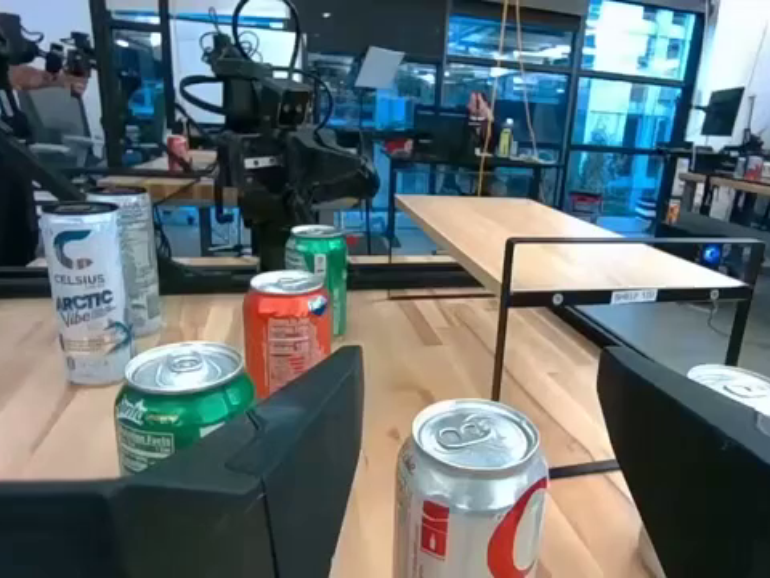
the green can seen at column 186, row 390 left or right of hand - left
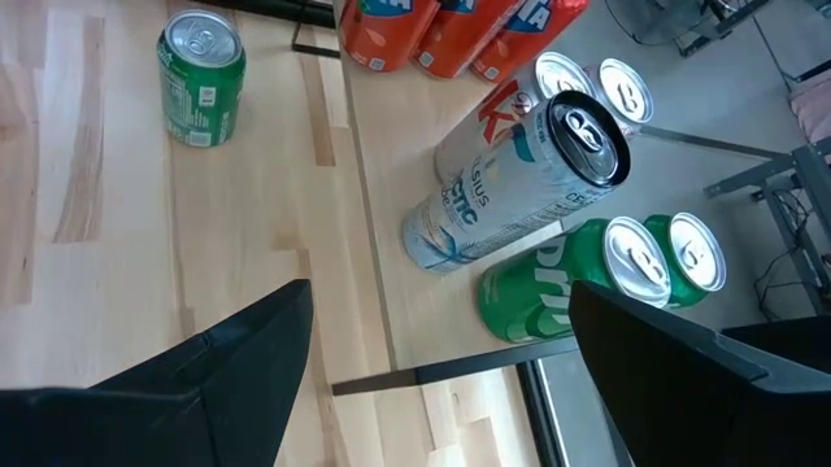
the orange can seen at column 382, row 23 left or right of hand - left
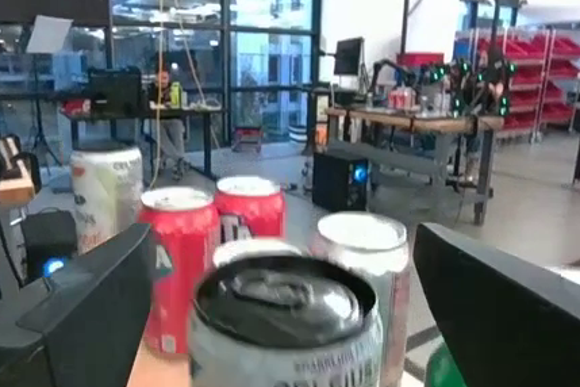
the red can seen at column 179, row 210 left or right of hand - left
